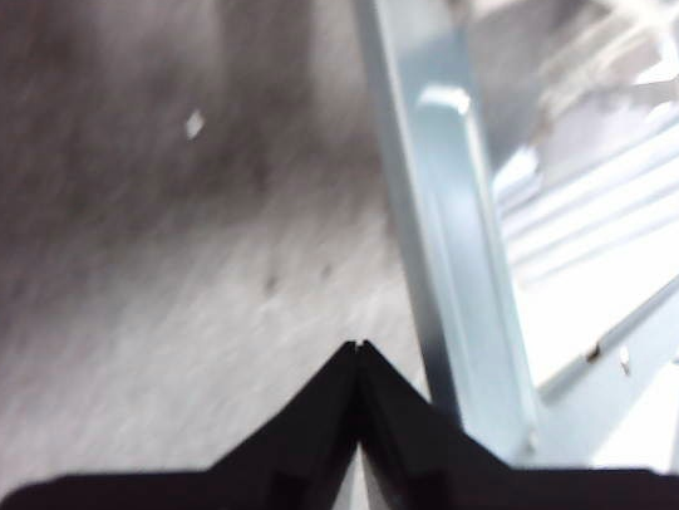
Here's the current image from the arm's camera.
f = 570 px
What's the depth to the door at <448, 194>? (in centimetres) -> 15.5 cm, roughly.
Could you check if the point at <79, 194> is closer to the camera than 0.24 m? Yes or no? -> Yes.
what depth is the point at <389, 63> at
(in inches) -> 5.8 in, roughly.
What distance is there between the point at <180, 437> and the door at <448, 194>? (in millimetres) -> It's about 101 mm.
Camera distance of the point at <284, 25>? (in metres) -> The depth is 0.165 m.
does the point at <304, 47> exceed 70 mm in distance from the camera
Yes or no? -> Yes.
